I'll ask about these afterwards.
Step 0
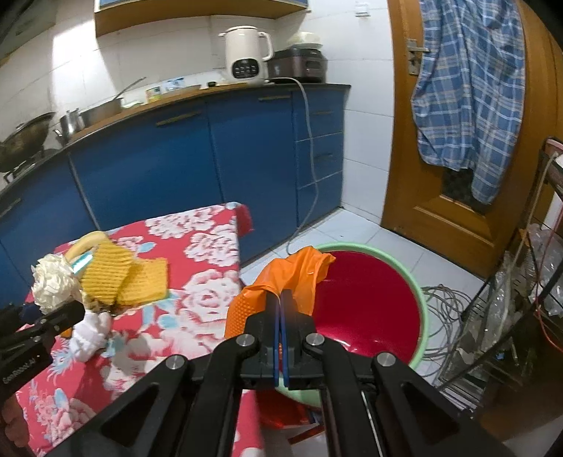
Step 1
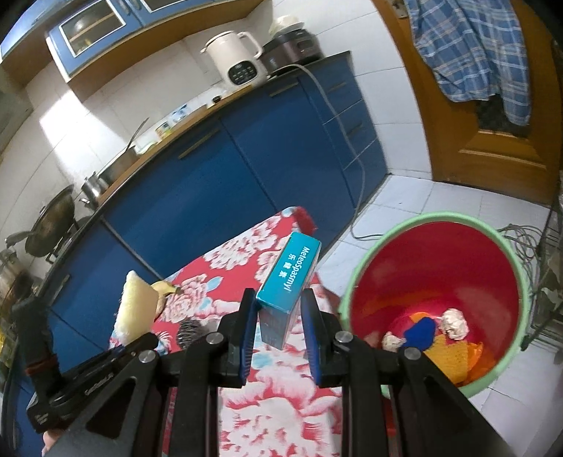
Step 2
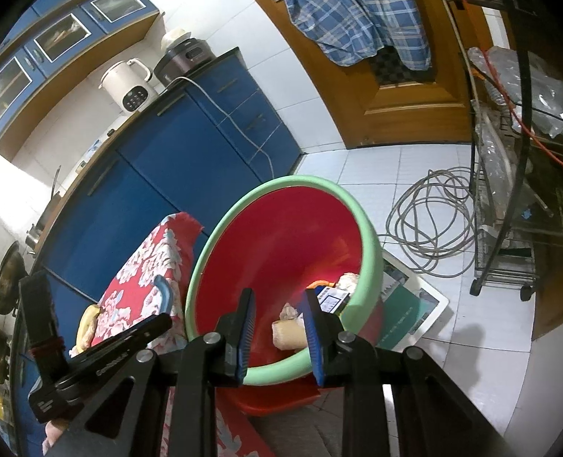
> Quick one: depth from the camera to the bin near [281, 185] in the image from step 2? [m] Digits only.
0.298
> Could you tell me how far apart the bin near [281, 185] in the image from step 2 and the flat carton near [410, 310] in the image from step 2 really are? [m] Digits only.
0.304
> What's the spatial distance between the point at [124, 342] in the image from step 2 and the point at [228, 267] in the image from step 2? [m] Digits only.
0.226
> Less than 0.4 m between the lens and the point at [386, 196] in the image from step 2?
Nope
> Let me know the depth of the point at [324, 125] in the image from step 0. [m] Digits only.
1.044
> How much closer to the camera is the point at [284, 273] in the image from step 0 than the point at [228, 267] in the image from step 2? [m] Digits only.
0.213
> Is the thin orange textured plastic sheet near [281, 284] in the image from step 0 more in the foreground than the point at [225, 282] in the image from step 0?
Yep
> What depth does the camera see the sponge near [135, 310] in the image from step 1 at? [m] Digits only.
0.194
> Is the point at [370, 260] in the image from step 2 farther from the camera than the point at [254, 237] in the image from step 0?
Nope
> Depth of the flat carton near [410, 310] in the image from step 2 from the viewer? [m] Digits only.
0.332
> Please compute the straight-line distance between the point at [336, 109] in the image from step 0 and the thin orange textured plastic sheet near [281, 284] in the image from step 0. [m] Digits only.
1.177
